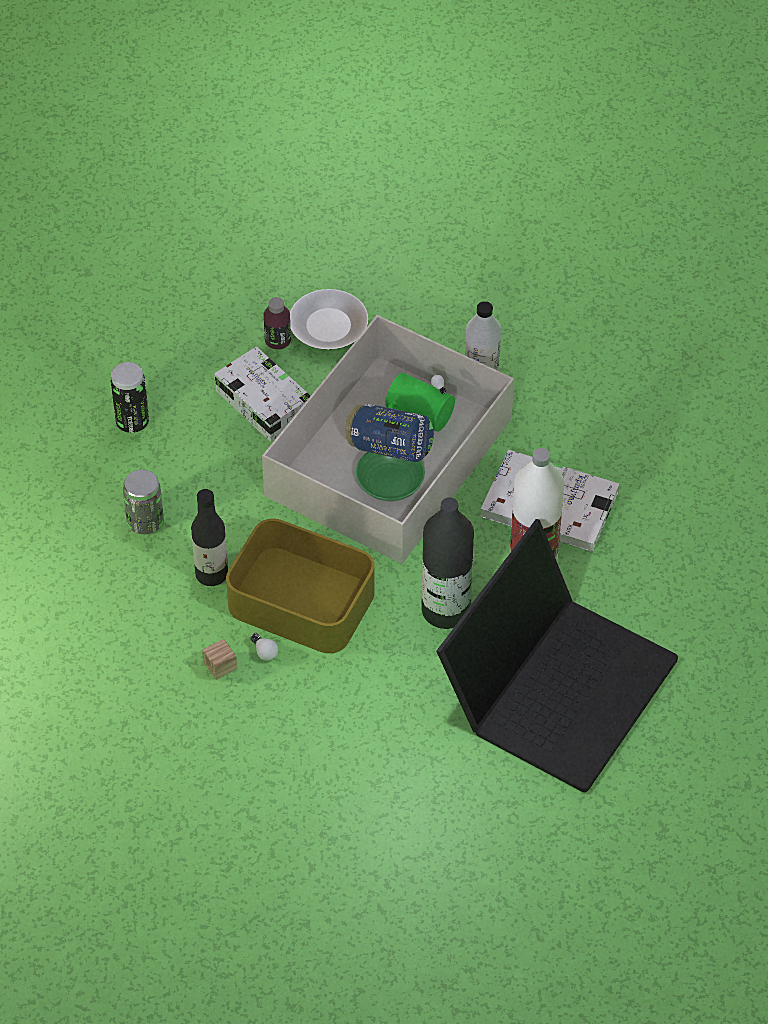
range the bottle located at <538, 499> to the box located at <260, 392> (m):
0.66
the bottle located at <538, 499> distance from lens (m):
4.76
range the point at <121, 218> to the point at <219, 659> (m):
1.12
